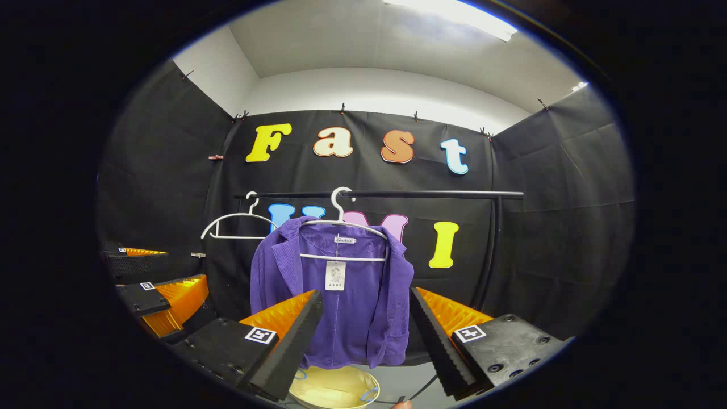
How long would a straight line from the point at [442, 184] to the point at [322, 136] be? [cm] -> around 80.9 centimetres
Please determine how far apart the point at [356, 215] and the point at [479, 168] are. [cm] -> around 92.5 centimetres
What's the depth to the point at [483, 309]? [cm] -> around 78.5 centimetres
